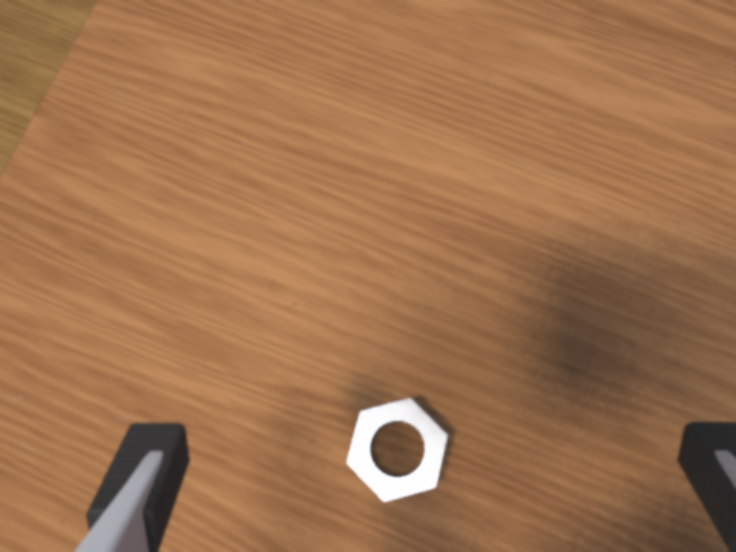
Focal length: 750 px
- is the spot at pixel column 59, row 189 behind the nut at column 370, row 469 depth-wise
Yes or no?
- yes
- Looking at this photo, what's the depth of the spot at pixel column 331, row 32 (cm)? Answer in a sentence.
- The z-distance from the camera to the spot at pixel column 331, row 32 is 26.0 cm.
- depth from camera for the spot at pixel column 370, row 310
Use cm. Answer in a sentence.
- The camera sees the spot at pixel column 370, row 310 at a depth of 23.8 cm.
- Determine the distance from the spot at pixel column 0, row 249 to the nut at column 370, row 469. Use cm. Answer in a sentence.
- From the spot at pixel column 0, row 249 to the nut at column 370, row 469 it is 14.3 cm.
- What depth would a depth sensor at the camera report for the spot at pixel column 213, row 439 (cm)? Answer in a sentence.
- The distance from the camera to the spot at pixel column 213, row 439 is 23.2 cm.
